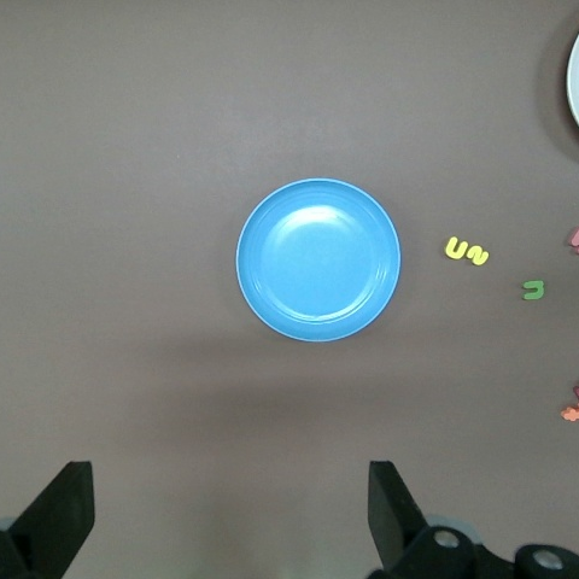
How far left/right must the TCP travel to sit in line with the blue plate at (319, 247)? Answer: right 0.080 m
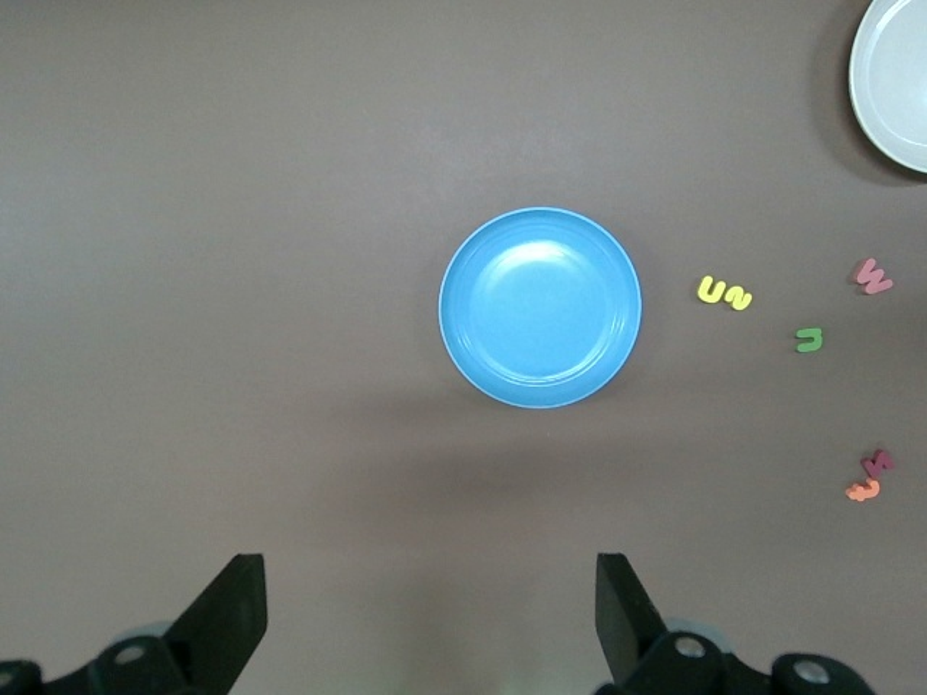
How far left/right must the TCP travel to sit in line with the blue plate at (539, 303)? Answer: right 0.081 m
